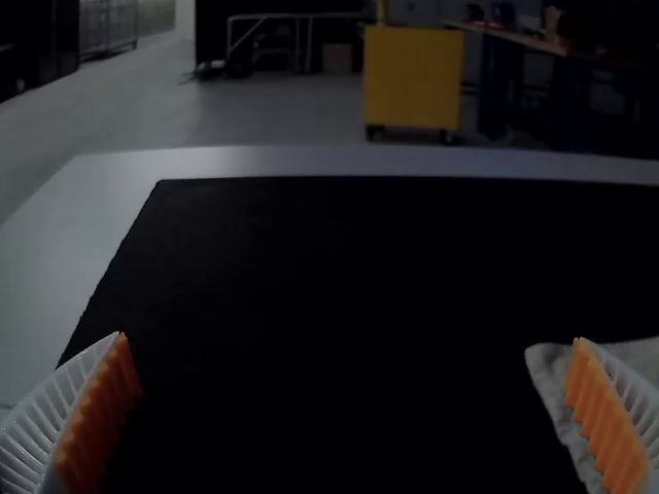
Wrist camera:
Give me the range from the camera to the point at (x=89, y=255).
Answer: 62.3 centimeters
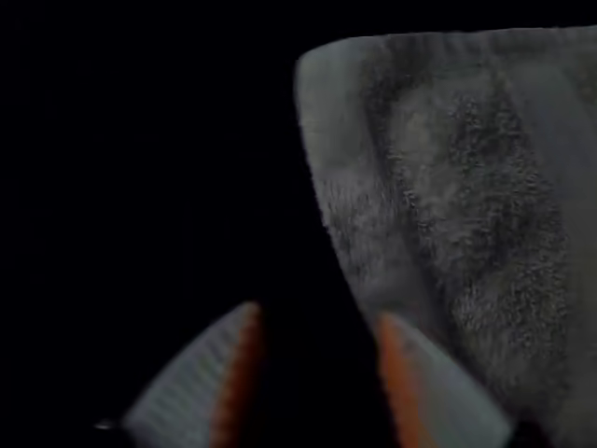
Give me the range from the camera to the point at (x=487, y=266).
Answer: 11.7 centimeters
